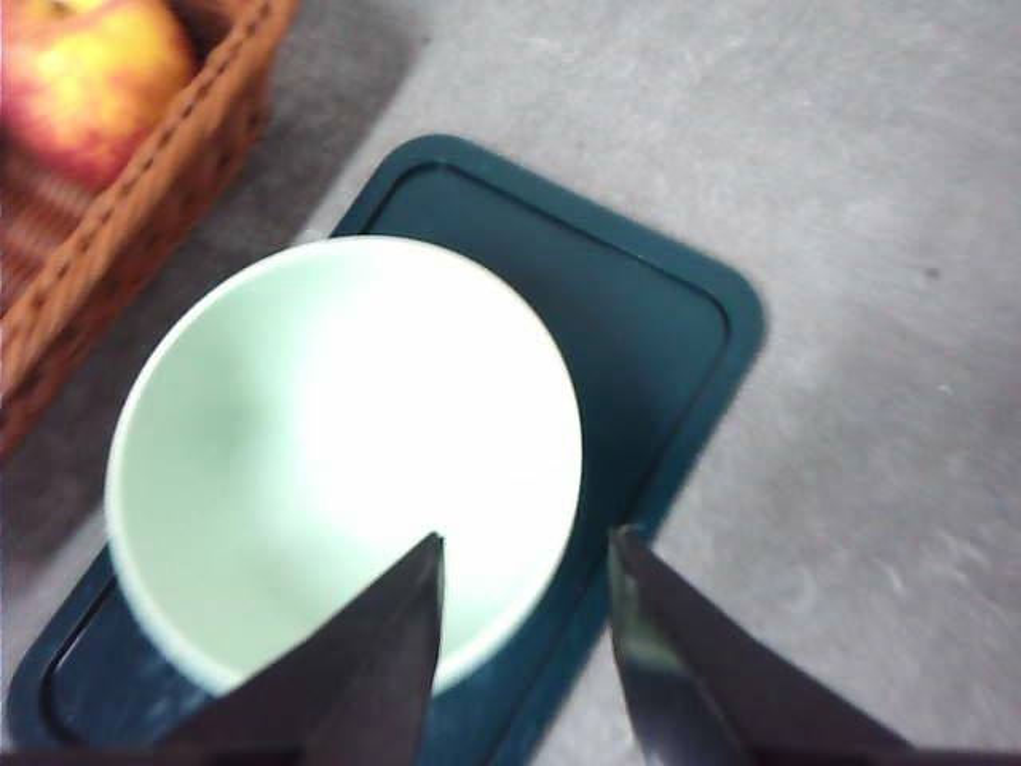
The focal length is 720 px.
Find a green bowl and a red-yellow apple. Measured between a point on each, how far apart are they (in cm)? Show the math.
Green bowl: pixel (362, 394), depth ≈ 24.9 cm
Red-yellow apple: pixel (93, 67), depth ≈ 23.0 cm
Gap across the image ≈ 13.2 cm
Depth gap = 24.9 - 23.0 = 1.9 cm
Total distance = √(gap across the image² + depth gap²) = √(13.2² + 1.9²) = 13.3 cm
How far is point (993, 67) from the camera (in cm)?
28.2
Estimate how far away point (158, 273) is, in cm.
28.7
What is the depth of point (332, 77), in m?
0.307
